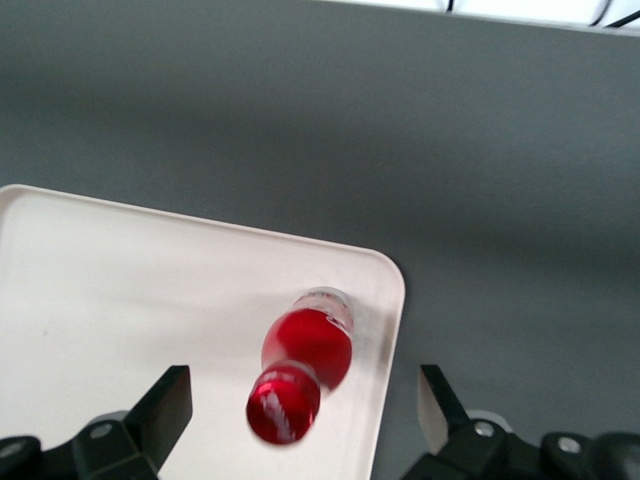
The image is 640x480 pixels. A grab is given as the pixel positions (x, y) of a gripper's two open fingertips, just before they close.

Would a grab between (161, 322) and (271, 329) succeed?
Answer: No

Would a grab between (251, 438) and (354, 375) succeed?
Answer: Yes

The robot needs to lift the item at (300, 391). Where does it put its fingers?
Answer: [[241, 367], [338, 409]]

